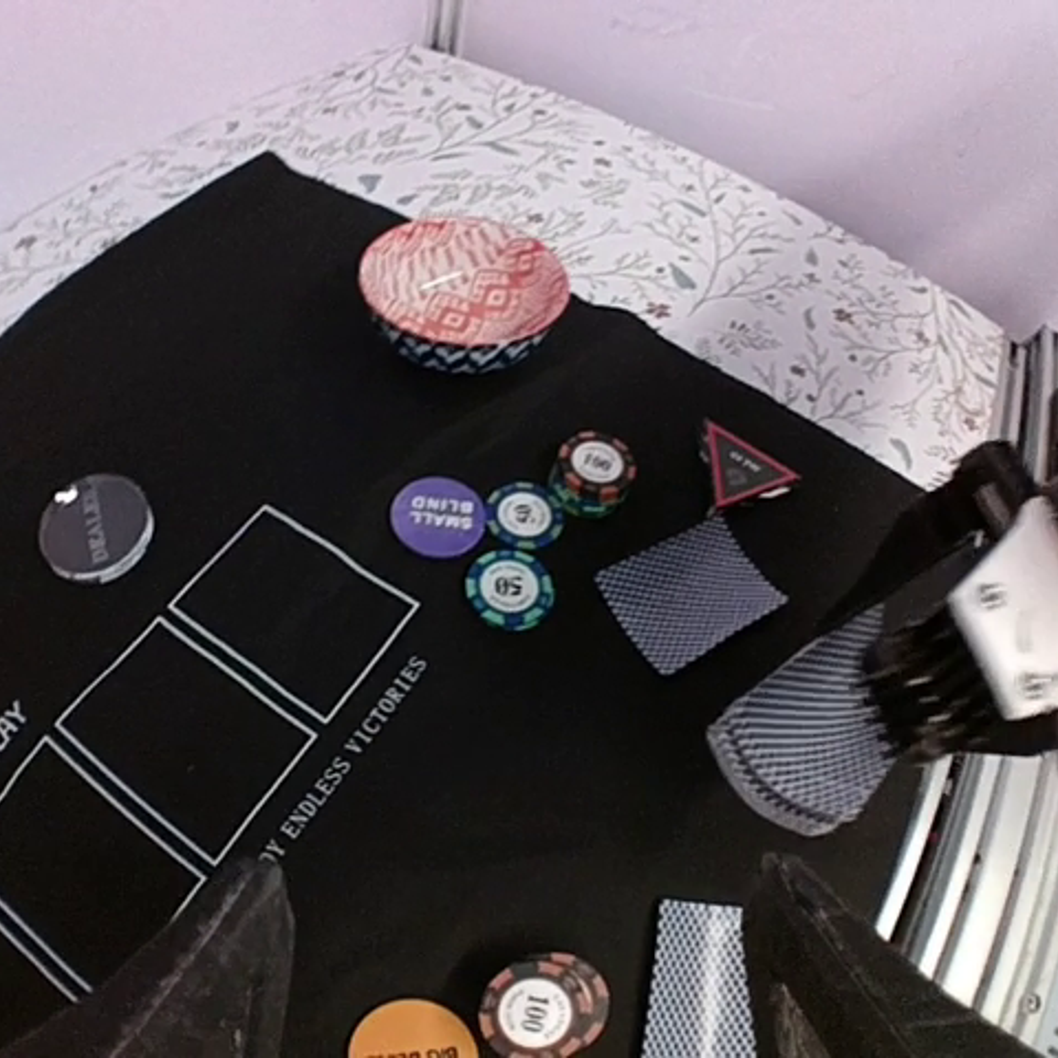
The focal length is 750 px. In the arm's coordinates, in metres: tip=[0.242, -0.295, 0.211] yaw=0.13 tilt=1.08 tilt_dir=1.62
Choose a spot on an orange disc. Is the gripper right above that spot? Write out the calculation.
Orange disc: pixel (406, 1026)
Where the gripper would land: (440, 959)
Error right in the image ≈ -0.013 m
Error up in the image ≈ -0.028 m
Image right, in the arm's axes = (cos(yaw), sin(yaw)) = (cos(0.13), sin(0.13)) = (0.992, 0.130)
Image up, in the arm's axes = (-sin(yaw), cos(yaw)) = (-0.130, 0.992)
Move = error right * image right + error up * image up = -0.013 * (0.992, 0.130) + (-0.028) * (-0.130, 0.992) = (-0.009, -0.029) m
New position = tip + move = (0.242, -0.295) + (-0.009, -0.029) = (0.233, -0.324) m
Distance to move = sqrt((-0.009)^2 + (-0.029)^2) = 0.030 m
Lined up (within 0.02 m)? 0.030 >= 0.02, so no
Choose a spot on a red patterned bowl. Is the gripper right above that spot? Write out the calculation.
Red patterned bowl: pixel (466, 292)
Where the gripper would land: (440, 959)
Error right in the image ≈ -0.007 m (as if seen from straight overhead; perspective puts the point's pixel right of the landing spot)
Error up in the image ≈ 0.366 m
Image right, in the arm's axes = (cos(yaw), sin(yaw)) = (cos(0.13), sin(0.13)) = (0.992, 0.130)
Image up, in the arm's axes = (-sin(yaw), cos(yaw)) = (-0.130, 0.992)
Move = error right * image right + error up * image up = -0.007 * (0.992, 0.130) + 0.366 * (-0.130, 0.992) = (-0.055, 0.362) m
New position = tip + move = (0.242, -0.295) + (-0.055, 0.362) = (0.187, 0.067) m
Distance to move = sqrt((-0.055)^2 + 0.362^2) = 0.366 m
Lined up (within 0.02 m)? 0.366 >= 0.02, so no
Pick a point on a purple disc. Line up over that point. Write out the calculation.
Purple disc: pixel (437, 512)
Where the gripper would land: (440, 959)
Error right in the image ≈ -0.011 m
Error up in the image ≈ 0.206 m
Image right, in the arm's axes = (cos(yaw), sin(yaw)) = (cos(0.13), sin(0.13)) = (0.992, 0.130)
Image up, in the arm's axes = (-sin(yaw), cos(yaw)) = (-0.130, 0.992)
Move = error right * image right + error up * image up = -0.011 * (0.992, 0.130) + 0.206 * (-0.130, 0.992) = (-0.038, 0.203) m
New position = tip + move = (0.242, -0.295) + (-0.038, 0.203) = (0.204, -0.092) m
Distance to move = sqrt((-0.038)^2 + 0.203^2) = 0.207 m
Lined up before moving (within 0.02 m)? 0.207 >= 0.02, so no
